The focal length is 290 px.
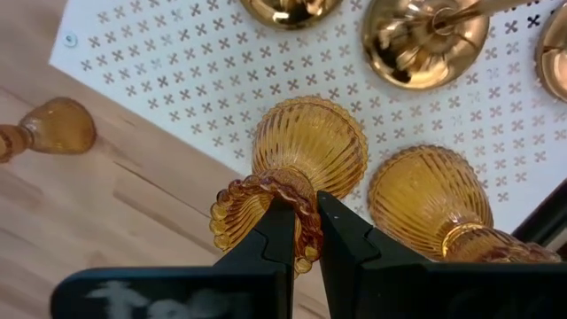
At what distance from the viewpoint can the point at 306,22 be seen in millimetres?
162

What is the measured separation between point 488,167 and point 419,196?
58mm

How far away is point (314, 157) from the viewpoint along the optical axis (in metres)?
0.13

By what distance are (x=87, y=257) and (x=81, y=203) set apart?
0.271ft

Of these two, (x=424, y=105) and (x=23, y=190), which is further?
(x=23, y=190)

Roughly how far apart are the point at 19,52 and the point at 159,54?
0.906 ft

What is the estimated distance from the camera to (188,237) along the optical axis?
375mm

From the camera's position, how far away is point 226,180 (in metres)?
0.35

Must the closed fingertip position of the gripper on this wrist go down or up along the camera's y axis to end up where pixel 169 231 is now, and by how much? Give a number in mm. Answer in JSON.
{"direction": "down", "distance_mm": 77}

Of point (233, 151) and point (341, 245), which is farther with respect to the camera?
point (233, 151)

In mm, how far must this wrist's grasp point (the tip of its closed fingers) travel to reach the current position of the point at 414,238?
82

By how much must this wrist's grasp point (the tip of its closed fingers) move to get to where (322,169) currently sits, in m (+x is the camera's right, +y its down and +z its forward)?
(0.007, -0.014, 0.022)

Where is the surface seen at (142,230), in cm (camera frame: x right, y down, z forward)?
(-18.5, 9.5, 37.9)

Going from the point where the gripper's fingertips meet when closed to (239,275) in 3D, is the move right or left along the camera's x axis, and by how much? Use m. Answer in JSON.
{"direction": "left", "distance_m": 0.016}

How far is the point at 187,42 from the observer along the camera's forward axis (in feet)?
0.58

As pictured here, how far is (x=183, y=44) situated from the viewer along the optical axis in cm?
17.6

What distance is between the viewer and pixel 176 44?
0.578 ft

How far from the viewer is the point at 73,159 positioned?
359mm

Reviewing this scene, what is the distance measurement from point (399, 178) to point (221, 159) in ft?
0.37

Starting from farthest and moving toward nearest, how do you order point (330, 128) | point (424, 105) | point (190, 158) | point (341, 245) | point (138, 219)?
point (138, 219)
point (190, 158)
point (424, 105)
point (330, 128)
point (341, 245)

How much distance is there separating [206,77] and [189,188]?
0.21 metres

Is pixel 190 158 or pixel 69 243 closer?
pixel 190 158

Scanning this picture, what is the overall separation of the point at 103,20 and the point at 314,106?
141 mm

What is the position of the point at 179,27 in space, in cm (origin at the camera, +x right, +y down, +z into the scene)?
(-6.2, -7.9, 17.3)

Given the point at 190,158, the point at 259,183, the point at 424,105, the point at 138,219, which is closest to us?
the point at 259,183

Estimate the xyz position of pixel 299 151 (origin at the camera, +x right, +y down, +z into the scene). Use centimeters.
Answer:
(0.8, -0.3, 13.3)

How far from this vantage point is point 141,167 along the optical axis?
0.35 m
